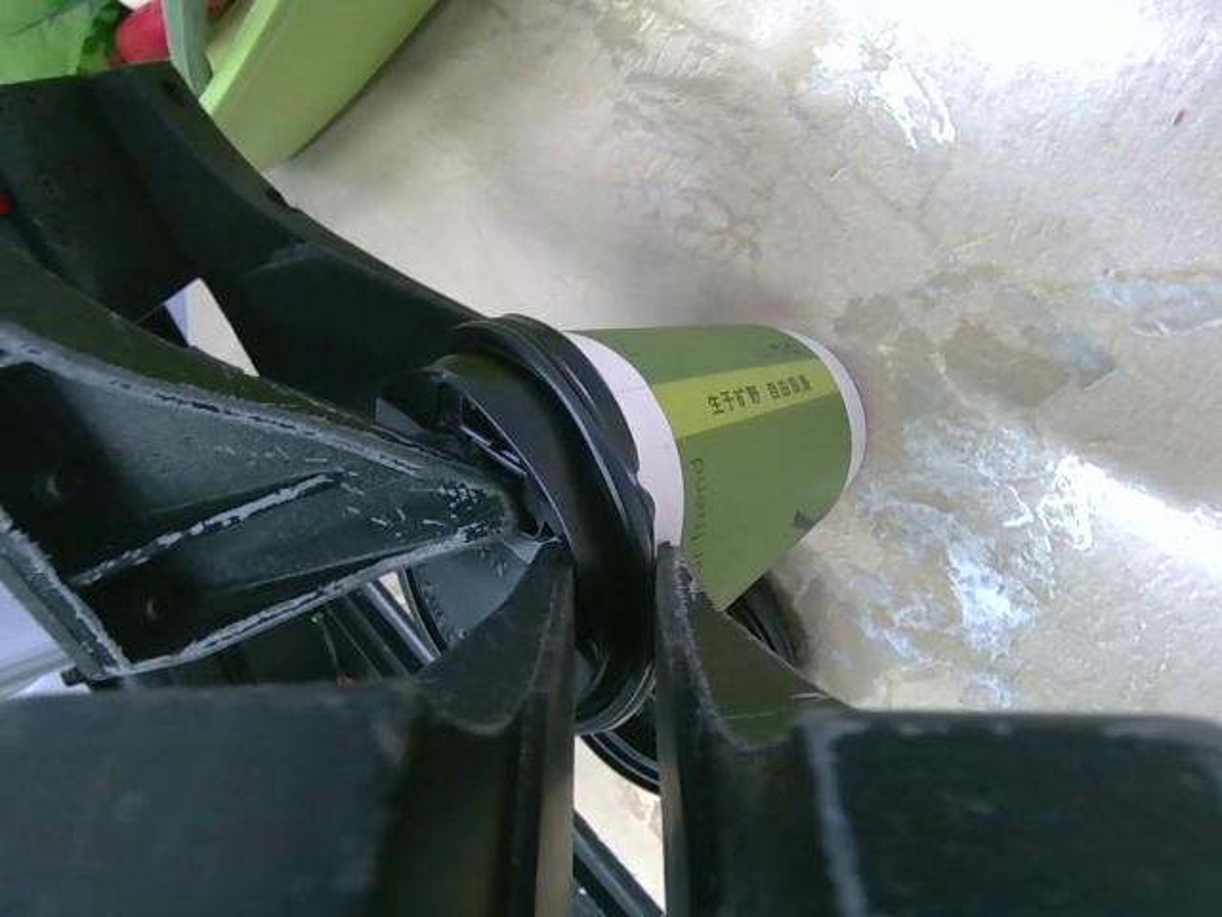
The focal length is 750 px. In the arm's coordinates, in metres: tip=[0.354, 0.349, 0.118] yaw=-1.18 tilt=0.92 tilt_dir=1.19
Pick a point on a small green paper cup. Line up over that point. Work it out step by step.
Small green paper cup: pixel (745, 415)
Going straight down, the gripper lands at: (829, 471)
Error right in the picture ≈ 0.001 m
Error up in the picture ≈ 0.023 m
Picture right, in the arm's axes = (cos(yaw), sin(yaw)) = (cos(-1.18), sin(-1.18)) = (0.381, -0.925)
Picture up, in the arm's axes = (-sin(yaw), cos(yaw)) = (0.925, 0.381)
Move = error right × picture right + error up × picture up = 0.001 × (0.381, -0.925) + 0.023 × (0.925, 0.381) = (0.022, 0.008) m
Goal = tip + move = (0.354, 0.349) + (0.022, 0.008) = (0.376, 0.357) m
Distance to move = √(0.022² + 0.008²) = 0.023 m
Lined up to begin with (within 0.02 m)? 0.023 ≥ 0.02, so no
